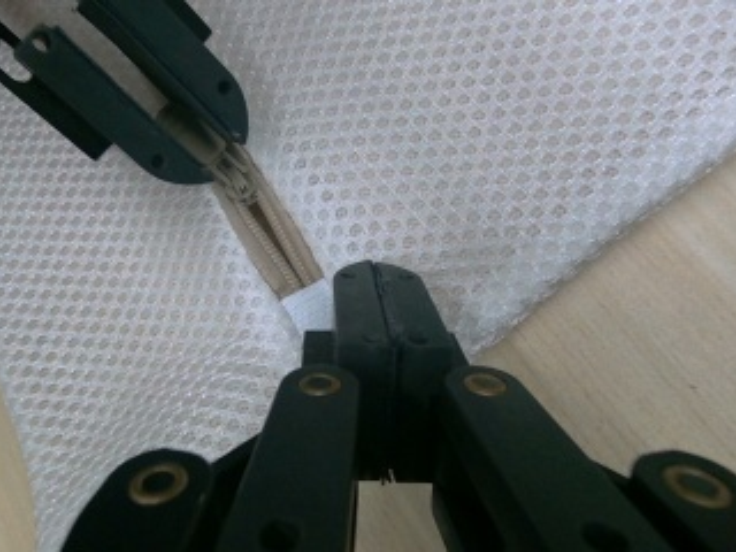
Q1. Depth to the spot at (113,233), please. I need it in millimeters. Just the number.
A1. 124

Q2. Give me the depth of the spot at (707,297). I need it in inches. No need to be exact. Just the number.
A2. 4

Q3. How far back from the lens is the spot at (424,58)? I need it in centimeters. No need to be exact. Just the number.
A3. 12

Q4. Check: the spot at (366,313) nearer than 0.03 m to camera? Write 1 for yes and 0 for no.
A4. 0

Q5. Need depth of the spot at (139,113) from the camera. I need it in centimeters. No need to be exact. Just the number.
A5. 9

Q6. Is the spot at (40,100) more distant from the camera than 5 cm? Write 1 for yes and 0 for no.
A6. 1

